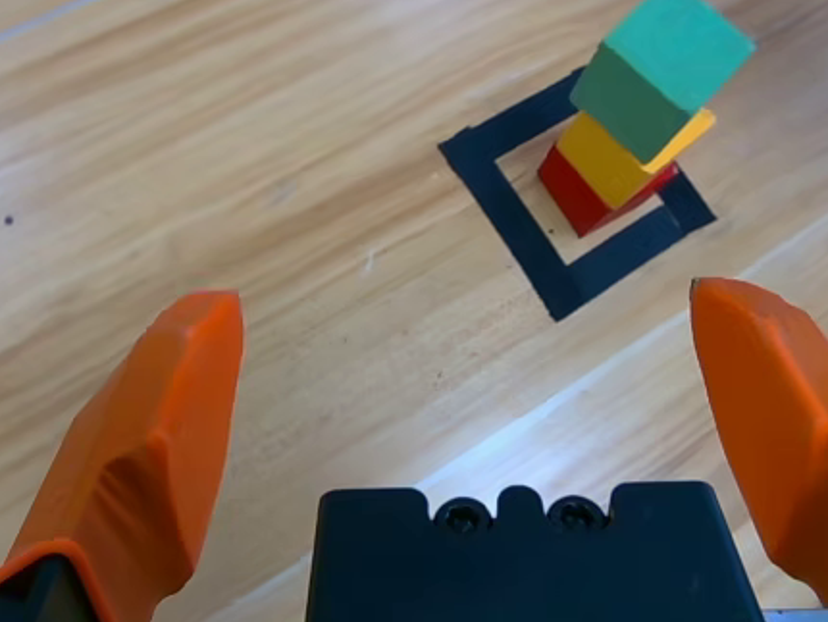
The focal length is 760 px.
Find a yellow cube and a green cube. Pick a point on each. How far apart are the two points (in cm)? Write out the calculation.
Yellow cube: at (588, 147), depth ≈ 31.4 cm
Green cube: at (674, 52), depth ≈ 26.0 cm
Offset across the image ≈ 3.0 cm
Depth offset = 31.4 − 26.0 = 5.4 cm
Straight-line distance = √(offset across the image² + depth offset²) = √(3.0² + 5.4²) = 6.2 cm
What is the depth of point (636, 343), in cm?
35.2
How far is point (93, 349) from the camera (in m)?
0.326
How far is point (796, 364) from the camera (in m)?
0.107
